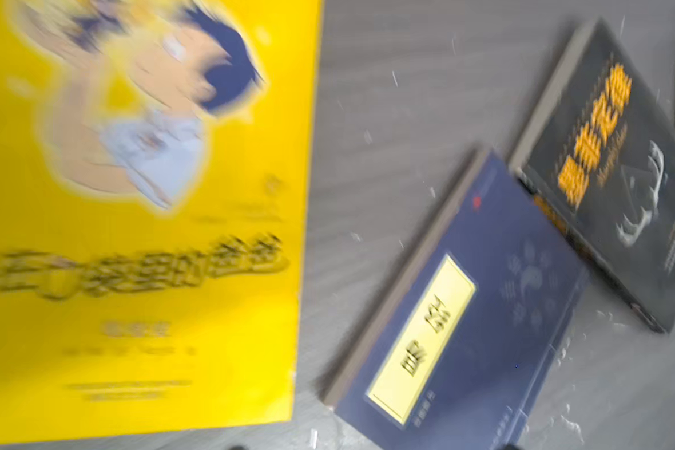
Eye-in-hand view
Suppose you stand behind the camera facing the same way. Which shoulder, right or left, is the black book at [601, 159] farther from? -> left
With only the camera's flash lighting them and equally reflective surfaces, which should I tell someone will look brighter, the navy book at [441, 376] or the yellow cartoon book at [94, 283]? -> the yellow cartoon book
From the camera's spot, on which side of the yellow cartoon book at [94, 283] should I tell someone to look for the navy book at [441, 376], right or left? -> right
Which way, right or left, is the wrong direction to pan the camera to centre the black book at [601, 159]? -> left
